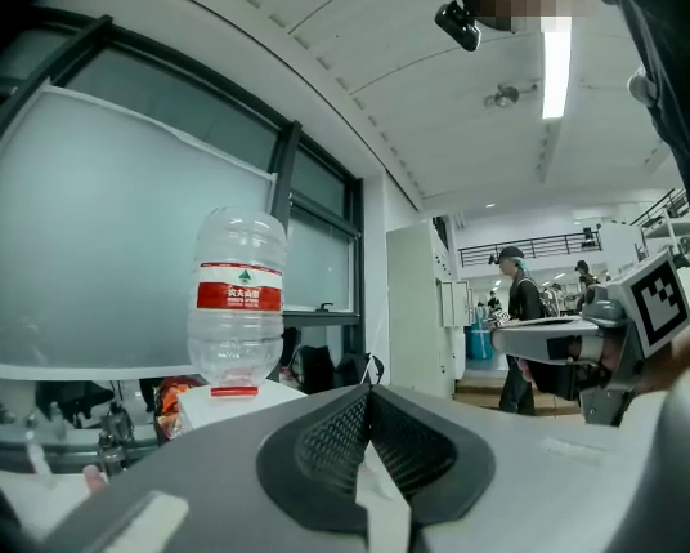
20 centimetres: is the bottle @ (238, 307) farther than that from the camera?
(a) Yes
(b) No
(a) Yes
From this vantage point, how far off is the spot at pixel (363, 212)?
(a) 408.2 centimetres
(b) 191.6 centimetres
(b) 191.6 centimetres
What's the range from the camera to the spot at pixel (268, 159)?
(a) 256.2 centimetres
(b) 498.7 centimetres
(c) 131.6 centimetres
(c) 131.6 centimetres
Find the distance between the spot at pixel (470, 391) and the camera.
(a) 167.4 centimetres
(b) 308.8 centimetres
(a) 167.4 centimetres
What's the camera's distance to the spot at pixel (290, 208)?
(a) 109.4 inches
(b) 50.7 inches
(b) 50.7 inches
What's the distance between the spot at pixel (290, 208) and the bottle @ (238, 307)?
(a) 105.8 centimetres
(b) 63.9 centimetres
(a) 105.8 centimetres
